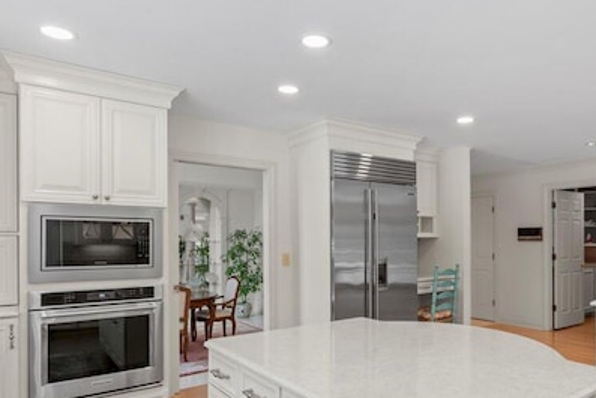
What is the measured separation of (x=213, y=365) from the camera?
86.5 inches

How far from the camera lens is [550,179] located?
596cm

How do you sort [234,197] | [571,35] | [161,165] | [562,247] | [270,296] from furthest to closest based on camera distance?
[234,197] → [562,247] → [270,296] → [161,165] → [571,35]

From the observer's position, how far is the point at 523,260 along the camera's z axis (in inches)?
246

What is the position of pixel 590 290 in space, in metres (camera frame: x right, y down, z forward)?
(4.72, 1.47, 6.56)

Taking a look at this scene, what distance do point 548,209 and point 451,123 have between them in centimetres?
300

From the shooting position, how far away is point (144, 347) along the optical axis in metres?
3.27

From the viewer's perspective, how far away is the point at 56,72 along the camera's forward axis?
10.1 ft

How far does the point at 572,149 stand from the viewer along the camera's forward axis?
4968 mm

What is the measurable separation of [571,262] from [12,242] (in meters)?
6.62

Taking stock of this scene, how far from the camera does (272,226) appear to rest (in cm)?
447

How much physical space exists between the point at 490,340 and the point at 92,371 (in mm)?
2553

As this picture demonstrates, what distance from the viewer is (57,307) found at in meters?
3.02

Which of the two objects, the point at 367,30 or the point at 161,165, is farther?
the point at 161,165

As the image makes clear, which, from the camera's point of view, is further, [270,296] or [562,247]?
[562,247]

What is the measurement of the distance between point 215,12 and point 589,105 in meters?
2.89

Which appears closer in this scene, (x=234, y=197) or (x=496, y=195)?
(x=496, y=195)

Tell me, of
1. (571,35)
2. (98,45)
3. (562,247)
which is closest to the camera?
(571,35)

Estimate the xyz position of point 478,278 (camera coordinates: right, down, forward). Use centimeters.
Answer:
(293, 129, 692)

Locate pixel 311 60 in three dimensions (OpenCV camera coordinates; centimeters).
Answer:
(10, -81, 280)

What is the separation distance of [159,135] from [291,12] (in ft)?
5.13

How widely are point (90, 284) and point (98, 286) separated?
0.04 meters

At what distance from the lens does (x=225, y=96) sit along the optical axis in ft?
11.7
